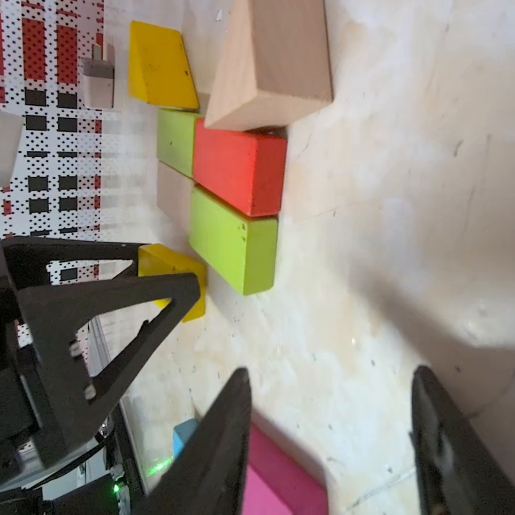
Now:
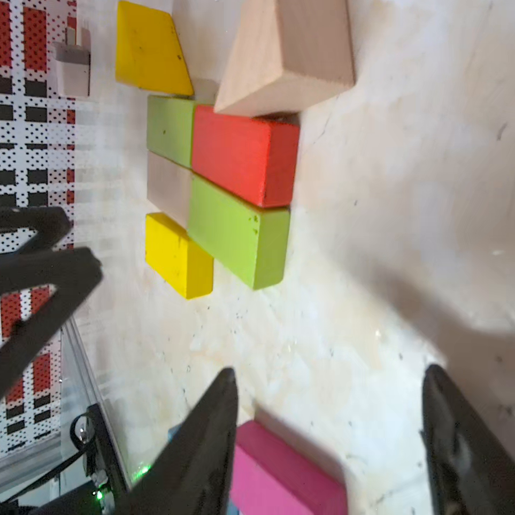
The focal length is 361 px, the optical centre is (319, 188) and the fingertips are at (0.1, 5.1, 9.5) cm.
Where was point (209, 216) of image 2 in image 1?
[206, 223]
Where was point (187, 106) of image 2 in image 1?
[189, 119]
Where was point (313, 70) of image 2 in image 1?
[288, 89]
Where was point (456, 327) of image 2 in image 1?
[423, 334]
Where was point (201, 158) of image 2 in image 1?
[201, 168]
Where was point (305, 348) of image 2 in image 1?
[291, 353]
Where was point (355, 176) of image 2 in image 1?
[334, 188]
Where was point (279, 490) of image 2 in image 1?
[266, 491]
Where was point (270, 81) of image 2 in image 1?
[248, 100]
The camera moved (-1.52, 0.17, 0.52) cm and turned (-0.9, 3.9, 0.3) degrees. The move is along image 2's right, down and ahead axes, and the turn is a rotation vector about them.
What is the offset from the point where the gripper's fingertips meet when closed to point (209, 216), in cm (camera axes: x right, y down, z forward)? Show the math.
In image 1: (206, 223)
Lens distortion: small
Corrected for the turn = (206, 223) rotated by (0.9, -3.9, -0.3) degrees = (179, 219)
Parallax in x = 179 − 209 = -30 px
Pixels from centre = 179 − 319 = -140 px
Depth = (focal length × move right − pixels from centre × move ahead) ÷ parallax = (361 × (-1.52) − (-140) × 0.52) ÷ (-30) = (-548.72 − (-72.8)) ÷ (-30) = -475.92 ÷ (-30) = 15.9 cm
Right of the camera = (x − centre x) × depth ÷ focal length = (209 − 319) × 15.9 ÷ 361 = -4.8 cm
Down from the camera = (y − centre y) × depth ÷ focal length = (216 − 188) × 15.9 ÷ 361 = 1.2 cm
From the fingertips = (right, down, depth) − fingertips = (-4.8, 1.2, 15.9) − (0.1, 5.1, 9.5) = (-4.9, -3.9, 6.4) cm
Between the fingers? no
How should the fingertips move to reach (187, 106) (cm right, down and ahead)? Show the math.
In image 1: (189, 119)
Lens distortion: small
Corrected for the turn = (189, 119) rotated by (0.9, -3.9, -0.3) degrees = (160, 112)
Parallax in x = 160 − 187 = -27 px
Pixels from centre = 160 − 319 = -159 px
Depth = (focal length × move right − pixels from centre × move ahead) ÷ parallax = (361 × (-1.52) − (-159) × 0.52) ÷ (-27) = (-548.72 − (-82.68)) ÷ (-27) = -466.04 ÷ (-27) = 17.3 cm
Right of the camera ≈ -6.3 cm
Down from the camera ≈ -3.7 cm
From the fingertips = (right, down, depth) − fingertips = (-6.3, -3.7, 17.3) − (0.1, 5.1, 9.5) = (-6.4, -8.8, 7.8) cm
Between the fingers? no
